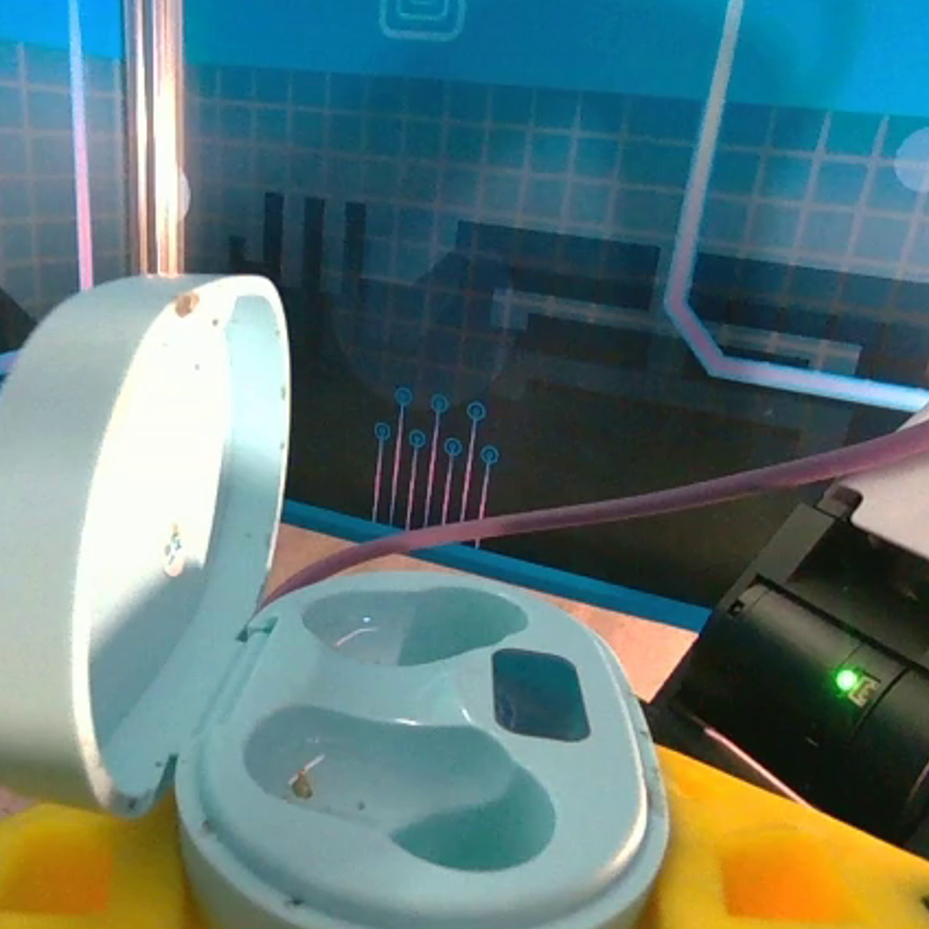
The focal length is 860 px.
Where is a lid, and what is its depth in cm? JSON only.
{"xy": [106, 686], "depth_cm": 7.4}
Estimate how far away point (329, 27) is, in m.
0.73
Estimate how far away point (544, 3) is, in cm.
66.5
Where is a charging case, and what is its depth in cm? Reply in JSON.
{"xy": [406, 761], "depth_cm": 7.3}
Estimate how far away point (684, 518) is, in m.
0.75
